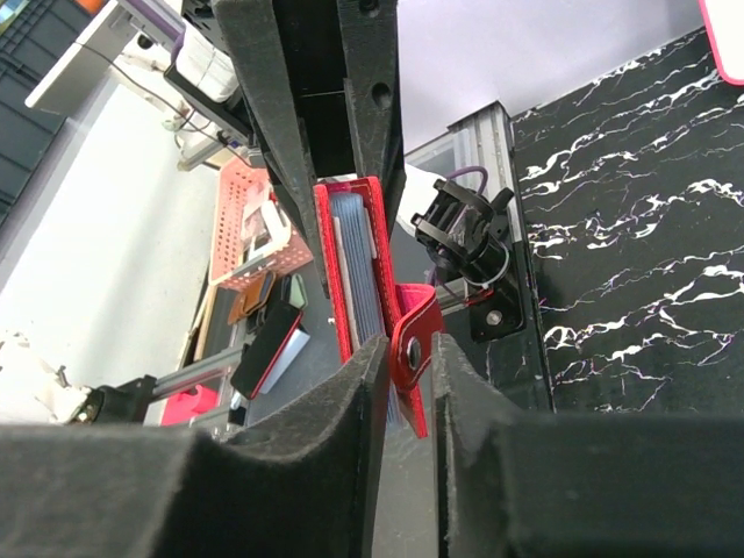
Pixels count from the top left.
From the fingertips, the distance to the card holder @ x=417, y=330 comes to 9 mm.
